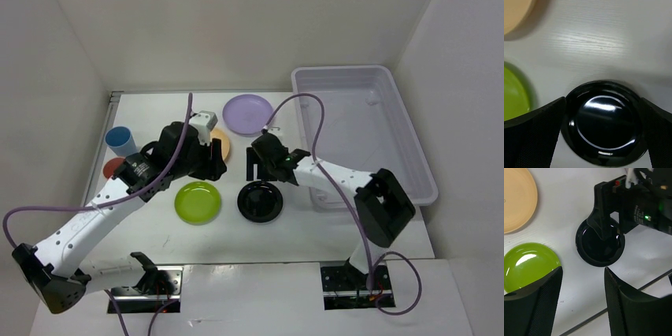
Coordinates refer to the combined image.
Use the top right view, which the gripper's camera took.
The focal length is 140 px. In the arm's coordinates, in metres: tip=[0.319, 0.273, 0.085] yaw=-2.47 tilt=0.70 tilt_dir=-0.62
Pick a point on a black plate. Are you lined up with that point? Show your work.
Black plate: pixel (602, 126)
Going straight down, the gripper lands at: (612, 89)
Offset right in the picture ~ -0.016 m
Offset up in the picture ~ -0.064 m
Picture right, in the arm's axes = (cos(yaw), sin(yaw)) = (cos(-2.47), sin(-2.47)) = (-0.783, -0.622)
Picture up, in the arm's axes = (-sin(yaw), cos(yaw)) = (0.622, -0.783)
Move = offset right * picture right + offset up * picture up = -0.016 * (-0.783, -0.622) + (-0.064) * (0.622, -0.783) = (-0.027, 0.060) m
New position = tip + move = (0.319, 0.273) + (-0.027, 0.060) = (0.292, 0.333) m
Distance to move = sqrt((-0.027)**2 + 0.060**2) = 0.066 m
Lined up (within 0.02 m)? 0.066 >= 0.02, so no
